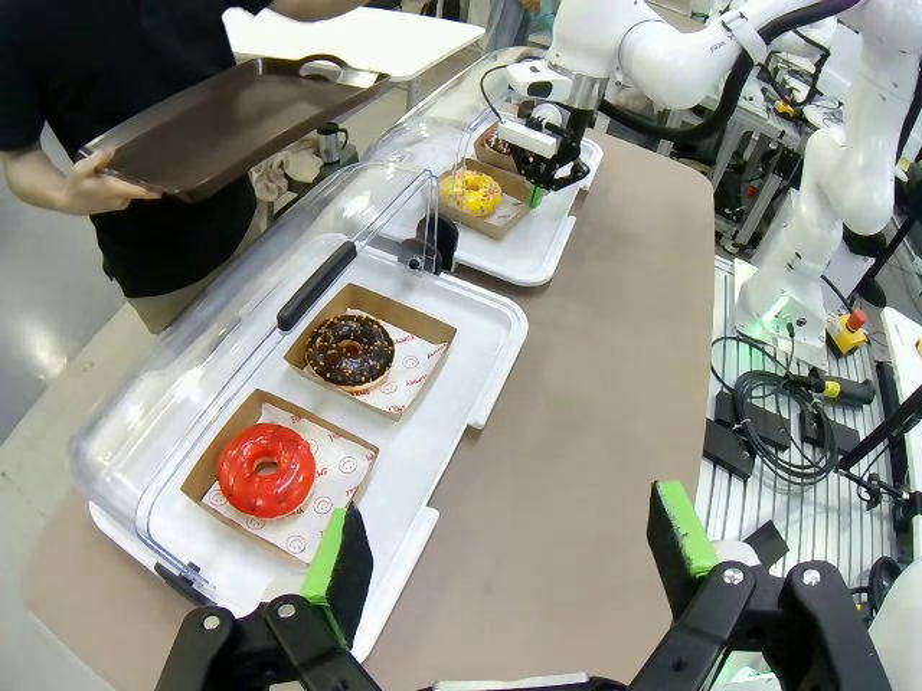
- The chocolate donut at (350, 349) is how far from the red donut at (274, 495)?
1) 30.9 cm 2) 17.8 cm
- 2) 17.8 cm
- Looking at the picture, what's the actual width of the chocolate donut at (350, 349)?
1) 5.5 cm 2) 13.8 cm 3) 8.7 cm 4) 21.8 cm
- 3) 8.7 cm
